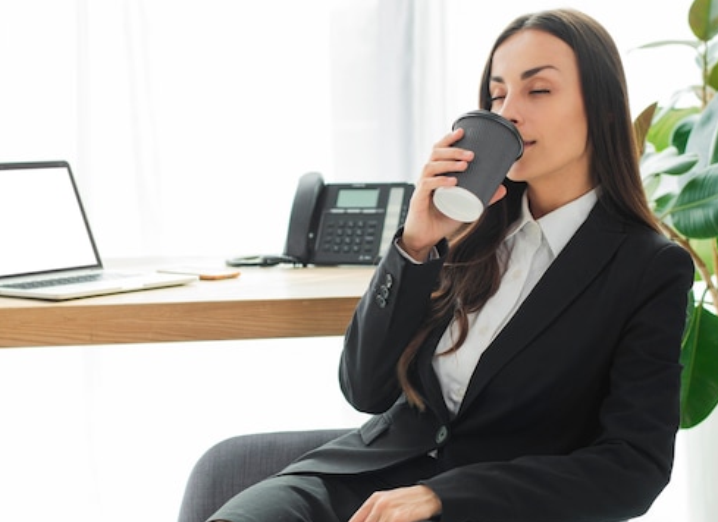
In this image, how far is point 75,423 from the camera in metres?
2.87

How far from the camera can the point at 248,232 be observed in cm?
294

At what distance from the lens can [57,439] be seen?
2.87 metres

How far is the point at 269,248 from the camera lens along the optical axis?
2945 mm

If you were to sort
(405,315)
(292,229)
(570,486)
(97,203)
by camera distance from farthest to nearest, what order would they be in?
1. (97,203)
2. (292,229)
3. (405,315)
4. (570,486)

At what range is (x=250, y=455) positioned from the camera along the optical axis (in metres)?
1.63

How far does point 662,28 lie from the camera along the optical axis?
3.06 meters

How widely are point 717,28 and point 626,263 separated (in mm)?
1063

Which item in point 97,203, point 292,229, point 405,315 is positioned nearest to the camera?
point 405,315

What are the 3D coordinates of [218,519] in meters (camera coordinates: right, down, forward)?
(-0.18, 0.34, 1.37)

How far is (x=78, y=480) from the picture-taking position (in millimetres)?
2896

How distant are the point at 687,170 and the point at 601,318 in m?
0.67

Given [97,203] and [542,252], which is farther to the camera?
[97,203]

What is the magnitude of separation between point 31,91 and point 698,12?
5.46ft

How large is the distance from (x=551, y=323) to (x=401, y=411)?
28 cm

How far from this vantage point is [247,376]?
2967 mm

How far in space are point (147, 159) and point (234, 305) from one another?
1341 millimetres

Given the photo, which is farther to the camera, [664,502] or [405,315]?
[664,502]

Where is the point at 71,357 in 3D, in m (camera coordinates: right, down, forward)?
(-0.78, 0.26, 2.85)

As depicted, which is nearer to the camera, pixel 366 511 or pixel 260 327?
pixel 366 511

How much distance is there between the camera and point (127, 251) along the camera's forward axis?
2.86 meters

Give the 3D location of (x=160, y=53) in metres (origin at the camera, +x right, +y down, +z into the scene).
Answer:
(-0.53, -0.56, 2.85)

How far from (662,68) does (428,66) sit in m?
0.72
